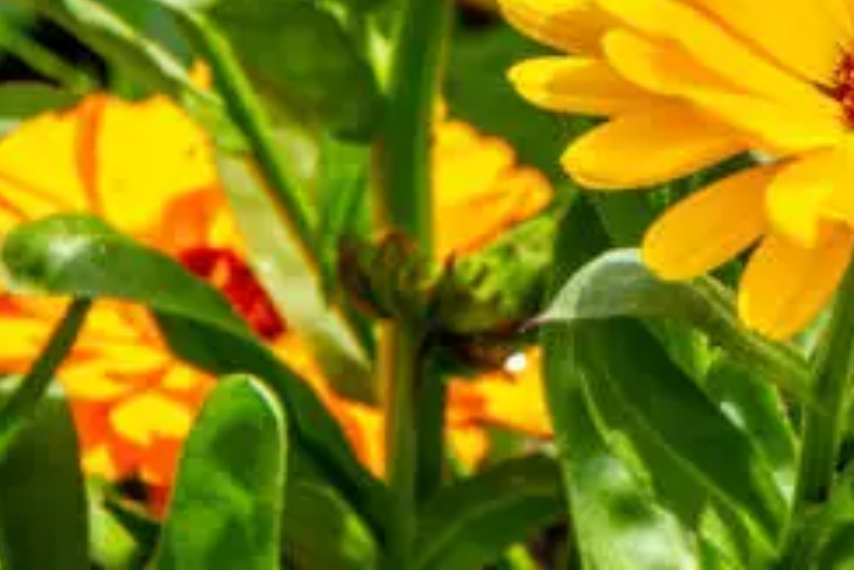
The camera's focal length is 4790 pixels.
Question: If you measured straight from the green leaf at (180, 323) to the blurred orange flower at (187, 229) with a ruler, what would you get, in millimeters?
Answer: ~31 mm

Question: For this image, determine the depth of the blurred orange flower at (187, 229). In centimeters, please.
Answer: ~44.1 cm

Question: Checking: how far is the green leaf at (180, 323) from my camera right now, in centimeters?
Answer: ~41.1 cm

